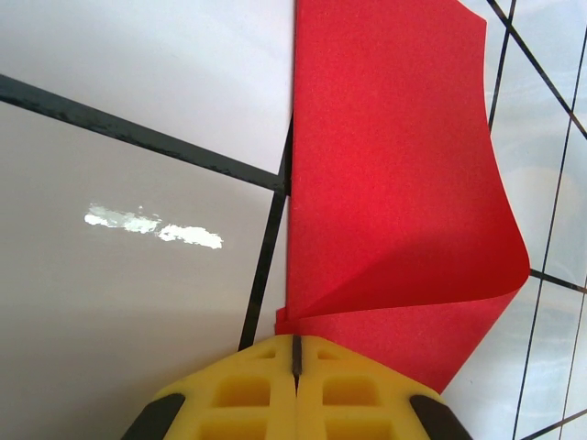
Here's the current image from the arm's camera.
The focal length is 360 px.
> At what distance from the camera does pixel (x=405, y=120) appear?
It's 4.7 inches away.
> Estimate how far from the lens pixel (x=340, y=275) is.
Somewhere near 4.1 inches.
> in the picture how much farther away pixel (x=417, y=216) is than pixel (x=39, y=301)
Pixel (x=417, y=216) is farther by 2.6 inches.
